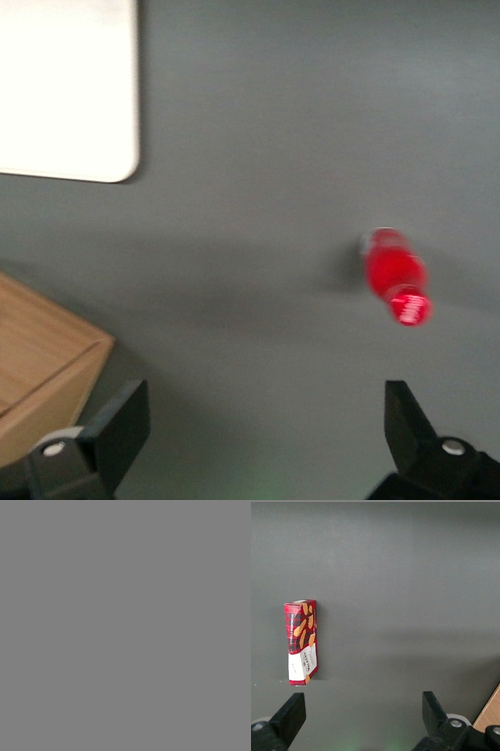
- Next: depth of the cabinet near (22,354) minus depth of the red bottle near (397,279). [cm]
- The depth gap between the red bottle near (397,279) and the farther cabinet near (22,354) is 15.4 centimeters.
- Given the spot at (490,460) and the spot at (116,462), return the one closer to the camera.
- Of the spot at (490,460) and the spot at (116,462), the one in front from the camera's view is the spot at (490,460).
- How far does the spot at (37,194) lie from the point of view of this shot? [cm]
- The camera sees the spot at (37,194) at a depth of 53.8 centimeters.
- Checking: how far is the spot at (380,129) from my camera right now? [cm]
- Along the camera's viewing axis, the spot at (380,129) is 43.8 centimeters out.
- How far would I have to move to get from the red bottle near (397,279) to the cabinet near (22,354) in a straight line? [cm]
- Between the red bottle near (397,279) and the cabinet near (22,354), the distance is 41.8 centimeters.
